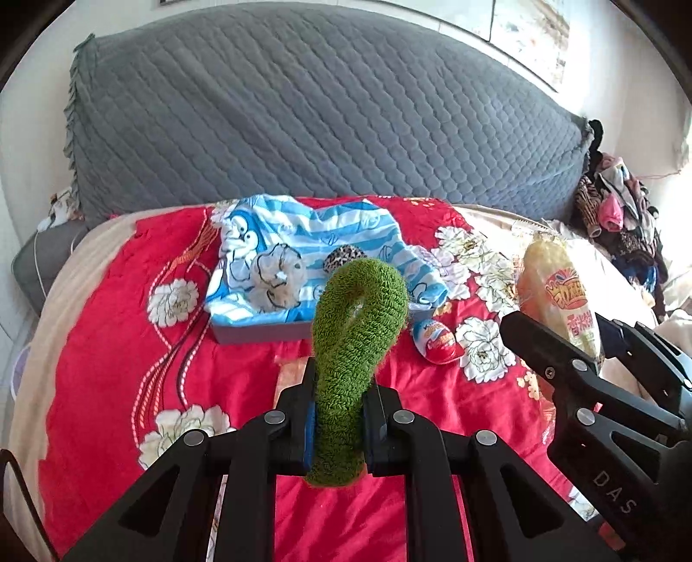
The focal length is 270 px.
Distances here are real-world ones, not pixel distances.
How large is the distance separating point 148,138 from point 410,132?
70.6 centimetres

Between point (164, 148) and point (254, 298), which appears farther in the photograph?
point (164, 148)

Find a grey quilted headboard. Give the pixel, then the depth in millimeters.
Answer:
(324,117), 564 millimeters

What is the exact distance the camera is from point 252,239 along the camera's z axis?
440 millimetres

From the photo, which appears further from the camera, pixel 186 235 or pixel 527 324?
pixel 186 235

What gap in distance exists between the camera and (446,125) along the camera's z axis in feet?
2.092

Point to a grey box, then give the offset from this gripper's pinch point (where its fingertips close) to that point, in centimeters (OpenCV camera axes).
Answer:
[259, 331], offset (-10.1, 0.8, 18.4)

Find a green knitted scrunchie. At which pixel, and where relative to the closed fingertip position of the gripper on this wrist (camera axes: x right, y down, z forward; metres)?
[357,329], offset (0.006, -0.023, -0.035)

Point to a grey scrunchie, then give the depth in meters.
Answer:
(276,277), 0.358 meters

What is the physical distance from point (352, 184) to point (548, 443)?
0.721 m

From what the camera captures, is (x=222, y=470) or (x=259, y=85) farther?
(x=259, y=85)

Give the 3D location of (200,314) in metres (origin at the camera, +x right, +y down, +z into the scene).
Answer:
(-0.201, 0.025, 0.341)

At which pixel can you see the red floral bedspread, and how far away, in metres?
(129, 346), 0.274 metres

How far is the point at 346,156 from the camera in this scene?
0.640 metres

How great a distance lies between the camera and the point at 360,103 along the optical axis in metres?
0.559

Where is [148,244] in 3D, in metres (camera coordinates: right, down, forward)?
(-0.376, -0.102, 0.415)

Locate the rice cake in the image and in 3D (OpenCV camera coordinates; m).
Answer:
(558, 294), at (0.100, -0.001, 0.094)

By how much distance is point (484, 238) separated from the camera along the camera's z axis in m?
0.534

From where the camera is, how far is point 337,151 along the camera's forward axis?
628mm

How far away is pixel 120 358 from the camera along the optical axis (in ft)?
0.846

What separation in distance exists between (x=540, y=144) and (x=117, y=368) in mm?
1389

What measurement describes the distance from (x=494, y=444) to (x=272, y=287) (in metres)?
0.325

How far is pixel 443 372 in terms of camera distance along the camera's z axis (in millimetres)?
315
